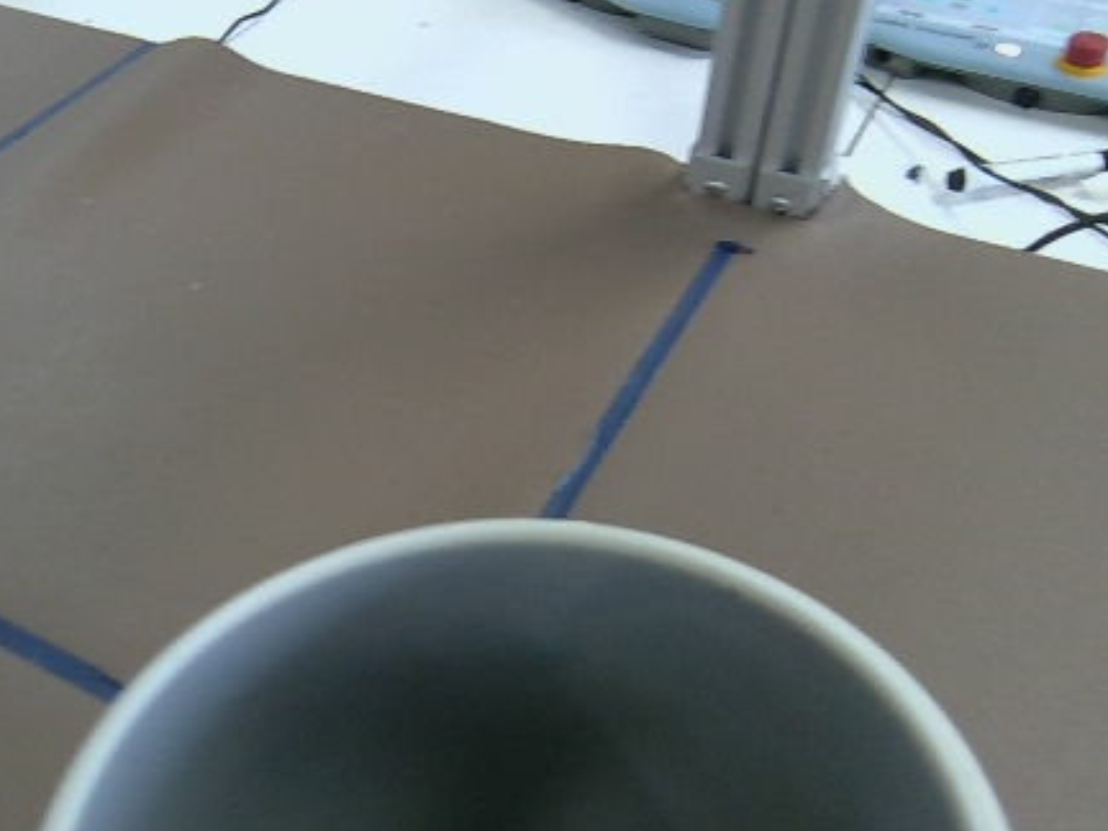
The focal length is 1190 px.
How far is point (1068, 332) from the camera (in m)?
0.52
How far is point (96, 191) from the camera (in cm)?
64.1
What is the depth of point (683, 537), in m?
0.45
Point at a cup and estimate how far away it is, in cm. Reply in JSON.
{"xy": [596, 739], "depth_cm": 16.0}
